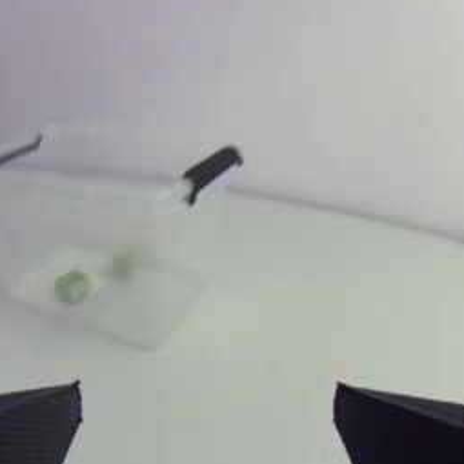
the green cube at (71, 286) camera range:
41.5 centimeters
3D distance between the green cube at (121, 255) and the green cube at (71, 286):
9.1 centimeters
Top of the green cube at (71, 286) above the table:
6.7 centimeters
